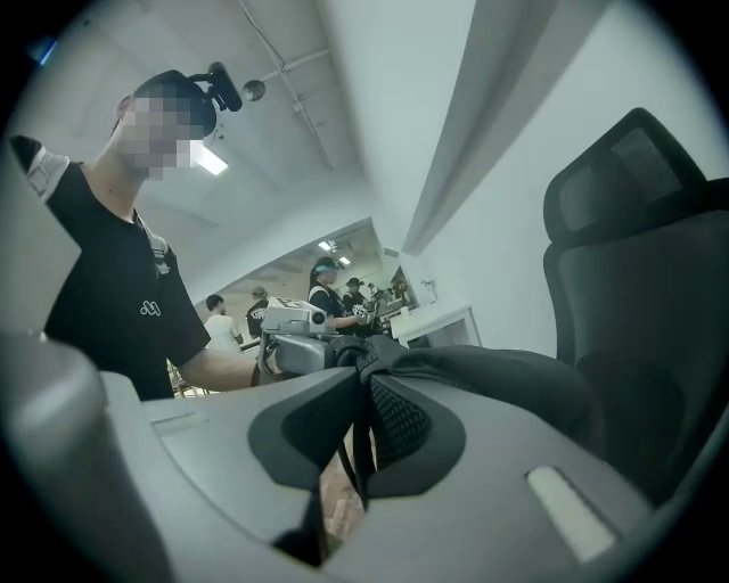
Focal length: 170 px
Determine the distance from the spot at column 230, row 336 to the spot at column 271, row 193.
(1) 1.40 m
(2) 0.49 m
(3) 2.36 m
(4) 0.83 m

(3) 2.36 m

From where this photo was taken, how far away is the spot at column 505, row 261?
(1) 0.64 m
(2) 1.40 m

(1) 0.64 m

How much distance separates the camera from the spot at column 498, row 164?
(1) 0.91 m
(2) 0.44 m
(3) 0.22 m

(2) 0.44 m

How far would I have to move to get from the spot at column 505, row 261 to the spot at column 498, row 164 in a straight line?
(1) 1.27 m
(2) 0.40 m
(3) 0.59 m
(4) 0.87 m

(2) 0.40 m

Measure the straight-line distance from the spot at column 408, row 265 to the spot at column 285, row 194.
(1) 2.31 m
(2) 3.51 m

(1) 2.31 m

